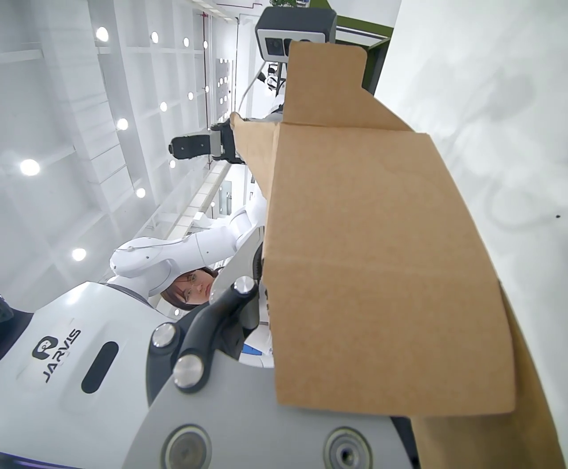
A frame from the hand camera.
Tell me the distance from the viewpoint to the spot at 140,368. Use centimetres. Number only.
31.0
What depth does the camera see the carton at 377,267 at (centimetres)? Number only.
6.4
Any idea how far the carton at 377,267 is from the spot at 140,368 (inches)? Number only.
15.9
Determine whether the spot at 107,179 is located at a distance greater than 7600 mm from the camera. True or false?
false
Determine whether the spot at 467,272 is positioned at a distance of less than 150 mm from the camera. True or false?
true
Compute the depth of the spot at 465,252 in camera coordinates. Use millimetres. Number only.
63
